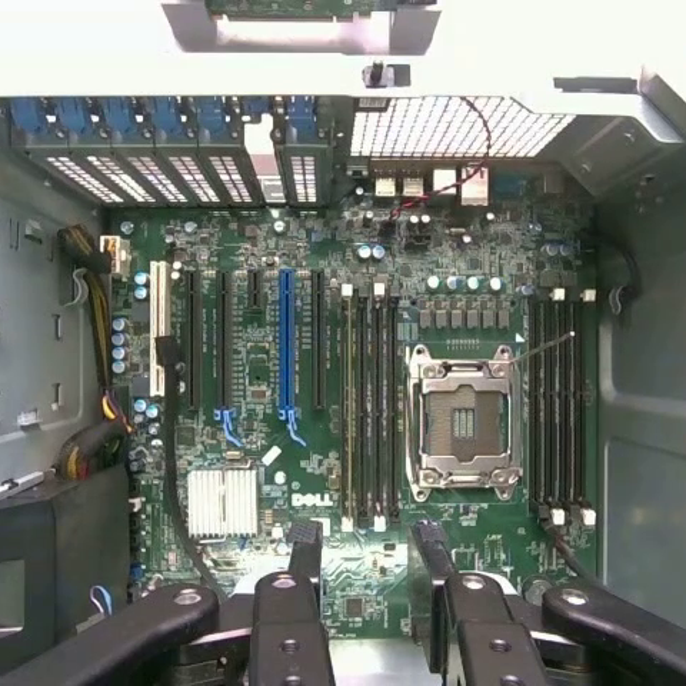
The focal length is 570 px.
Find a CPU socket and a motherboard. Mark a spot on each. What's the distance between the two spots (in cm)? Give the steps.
CPU socket: pixel (462, 418), depth ~ 37.0 cm
Motherboard: pixel (389, 365), depth ~ 36.9 cm
Difference across the image ~ 5.9 cm
Depth difference = 37.0 - 36.9 = 0.1 cm
Total distance = sqrt(difference across the image**2 + depth difference**2) = sqrt(5.9**2 + 0.1**2) = 5.9 cm
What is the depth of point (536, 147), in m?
0.324
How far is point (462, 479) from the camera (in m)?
0.368
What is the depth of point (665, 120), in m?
0.241
